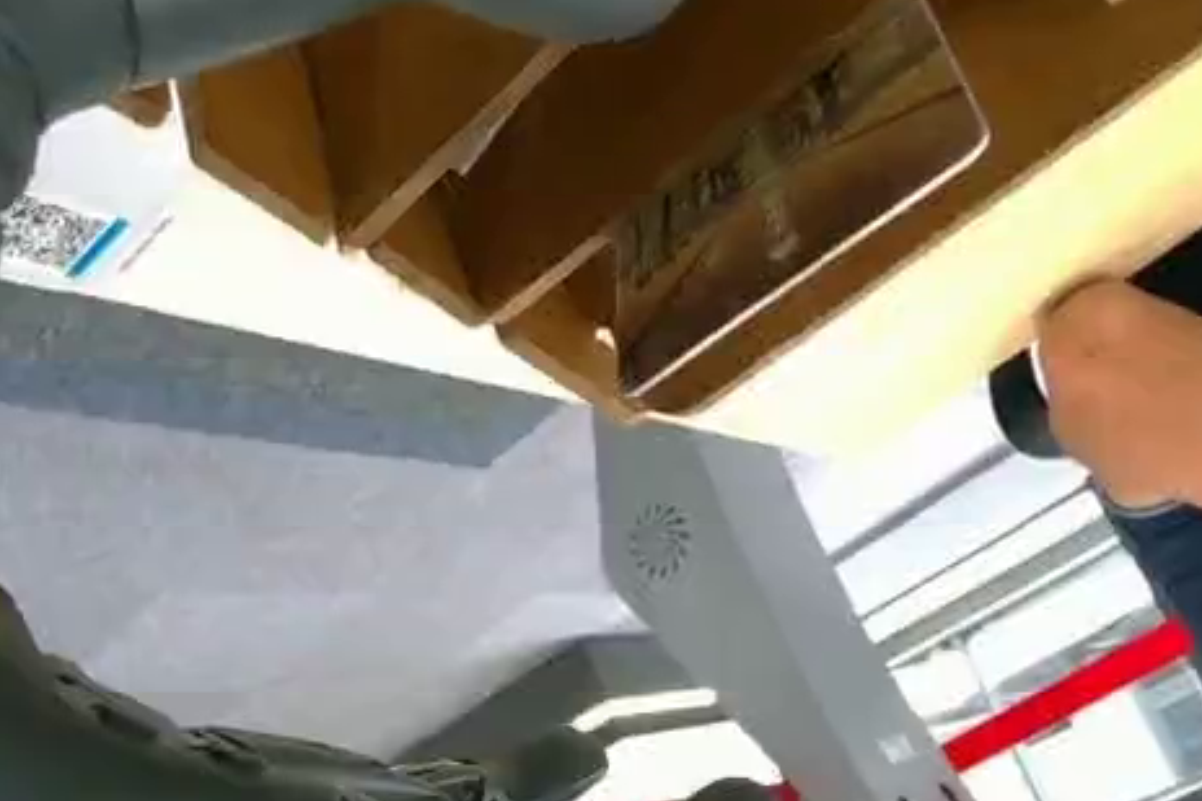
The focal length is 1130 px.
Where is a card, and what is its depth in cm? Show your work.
Location: (796, 185)
Edge pixels: (611, 347), (955, 55)
Span in pixels = √((955 - 611)² + (347 - 55)²) = 451 px
Real span ≈ 5.9 cm
Depth = focal length · real span / span in pixels = 1130 · 5.9 / 451 = 14.8 cm
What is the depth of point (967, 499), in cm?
315.4
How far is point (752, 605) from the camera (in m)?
1.28
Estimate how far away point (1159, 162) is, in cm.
49.1
